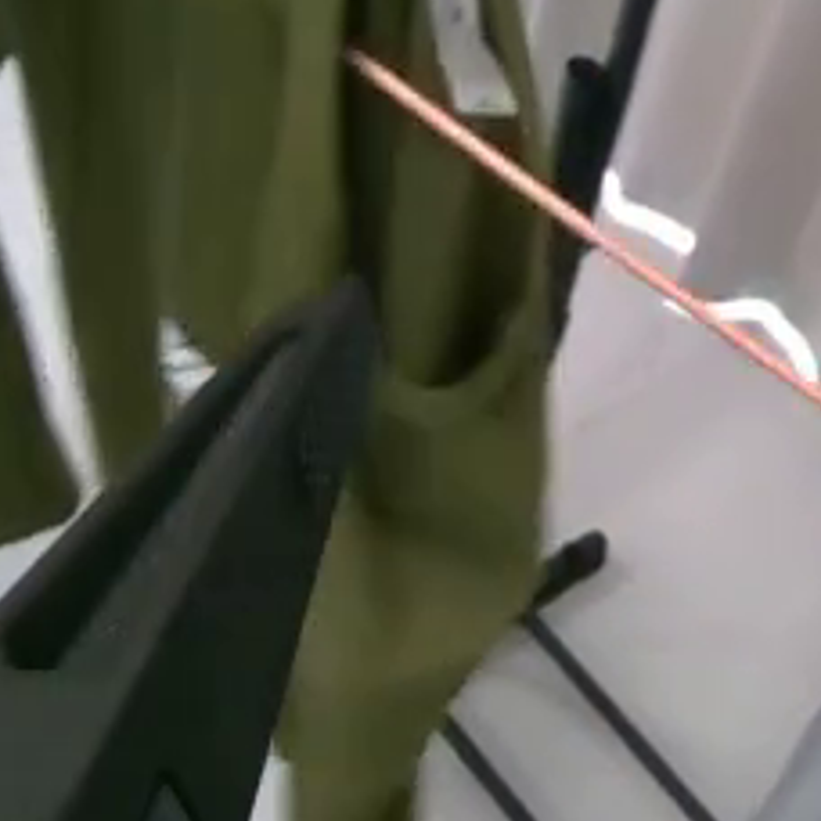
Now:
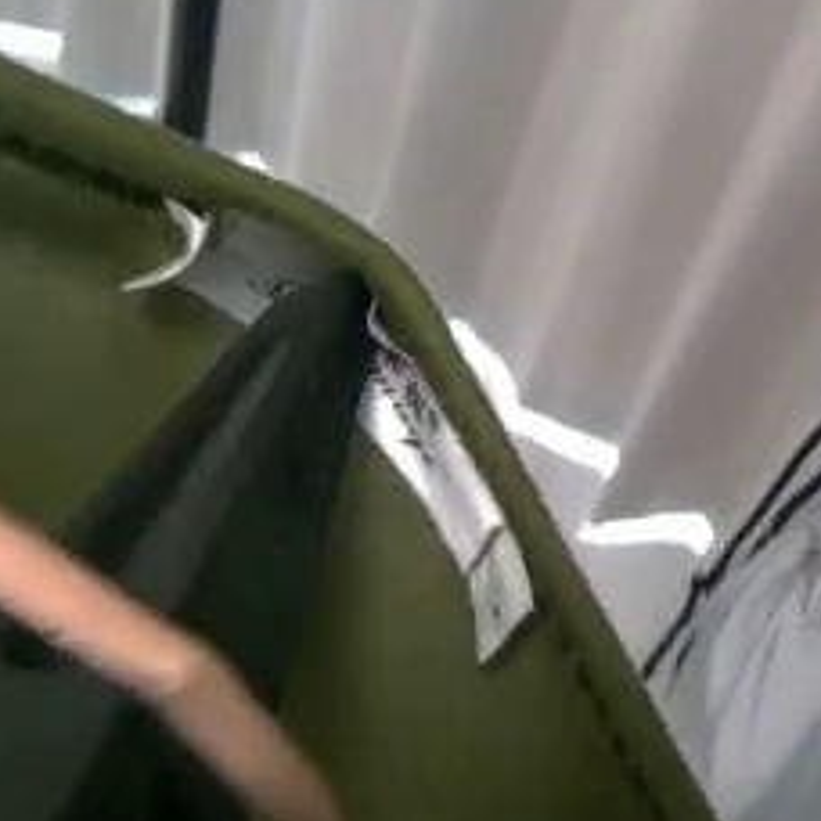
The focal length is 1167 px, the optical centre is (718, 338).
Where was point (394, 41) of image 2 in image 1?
[743, 32]
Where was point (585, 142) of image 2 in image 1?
out of view
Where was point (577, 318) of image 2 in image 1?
out of view
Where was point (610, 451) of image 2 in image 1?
out of view
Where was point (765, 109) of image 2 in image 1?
out of view
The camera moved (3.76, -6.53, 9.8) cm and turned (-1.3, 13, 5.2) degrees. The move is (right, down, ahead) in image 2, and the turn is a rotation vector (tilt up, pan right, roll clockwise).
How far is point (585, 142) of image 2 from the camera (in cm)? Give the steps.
Match in image 1: out of view, so can't triangulate
Estimated depth: about 128.6 cm
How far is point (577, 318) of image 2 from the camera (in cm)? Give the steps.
Match in image 1: out of view, so can't triangulate
Estimated depth: about 142.0 cm
